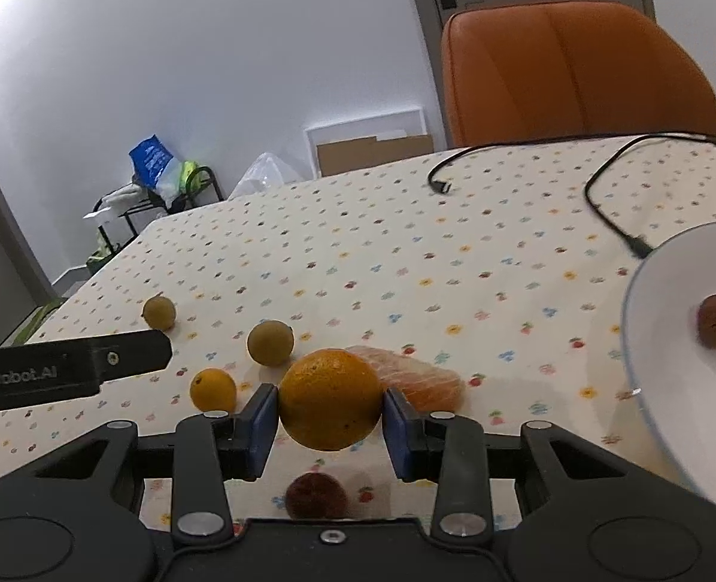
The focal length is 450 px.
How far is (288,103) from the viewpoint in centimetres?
161.4

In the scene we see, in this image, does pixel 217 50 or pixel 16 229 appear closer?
pixel 217 50

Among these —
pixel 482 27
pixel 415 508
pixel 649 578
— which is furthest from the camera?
pixel 482 27

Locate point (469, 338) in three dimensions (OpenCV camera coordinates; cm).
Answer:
(5.8, 2.4, 22.6)

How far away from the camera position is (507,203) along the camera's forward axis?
0.338 m

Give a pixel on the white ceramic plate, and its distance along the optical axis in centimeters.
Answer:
(680, 432), 12.4 centimeters

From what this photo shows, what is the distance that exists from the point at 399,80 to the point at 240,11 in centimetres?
66.8

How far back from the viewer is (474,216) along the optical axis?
0.335m

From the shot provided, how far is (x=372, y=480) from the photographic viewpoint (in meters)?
0.171

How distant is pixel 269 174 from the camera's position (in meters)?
1.595

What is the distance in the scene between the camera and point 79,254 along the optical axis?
2294 millimetres

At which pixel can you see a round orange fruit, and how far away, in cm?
(331,399), 12.4 cm

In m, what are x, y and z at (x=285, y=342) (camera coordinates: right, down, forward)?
(-0.040, 0.028, 0.241)

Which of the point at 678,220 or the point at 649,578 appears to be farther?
the point at 678,220

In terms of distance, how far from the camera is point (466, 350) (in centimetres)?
21.9

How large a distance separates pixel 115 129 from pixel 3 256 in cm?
116.1

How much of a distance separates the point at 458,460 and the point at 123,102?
2.155 metres

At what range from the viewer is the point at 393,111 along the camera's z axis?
1561 mm

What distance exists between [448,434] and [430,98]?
161.1 centimetres
